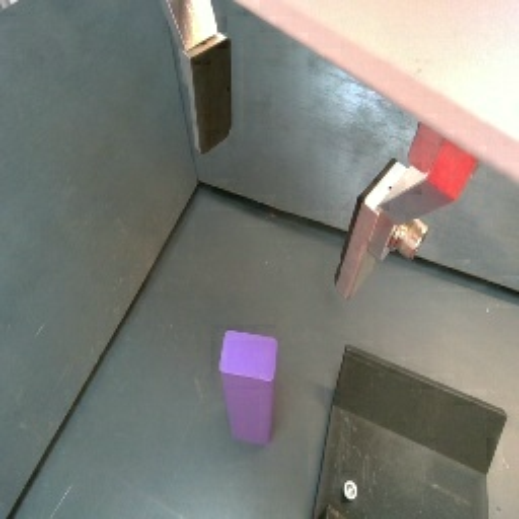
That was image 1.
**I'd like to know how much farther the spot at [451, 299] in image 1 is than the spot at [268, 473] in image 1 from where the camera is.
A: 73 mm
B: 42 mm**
A

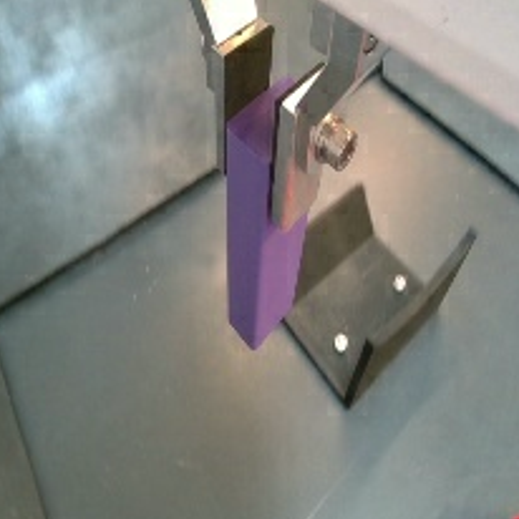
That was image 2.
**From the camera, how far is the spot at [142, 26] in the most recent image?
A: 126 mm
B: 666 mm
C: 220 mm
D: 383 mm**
D

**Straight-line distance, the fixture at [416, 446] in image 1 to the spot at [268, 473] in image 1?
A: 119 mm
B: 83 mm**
A

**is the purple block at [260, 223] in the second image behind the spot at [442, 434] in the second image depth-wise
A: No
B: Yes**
A

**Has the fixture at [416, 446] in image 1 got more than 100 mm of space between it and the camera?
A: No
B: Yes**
B

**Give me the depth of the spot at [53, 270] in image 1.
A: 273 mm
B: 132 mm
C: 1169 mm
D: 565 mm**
A

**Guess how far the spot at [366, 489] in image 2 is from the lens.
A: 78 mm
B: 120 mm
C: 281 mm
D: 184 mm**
C

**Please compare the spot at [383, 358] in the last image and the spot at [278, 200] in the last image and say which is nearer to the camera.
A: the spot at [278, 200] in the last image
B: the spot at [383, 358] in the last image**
A

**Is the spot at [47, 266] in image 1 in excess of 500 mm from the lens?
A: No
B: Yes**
A

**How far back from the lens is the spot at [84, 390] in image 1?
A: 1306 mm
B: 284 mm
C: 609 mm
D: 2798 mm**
B

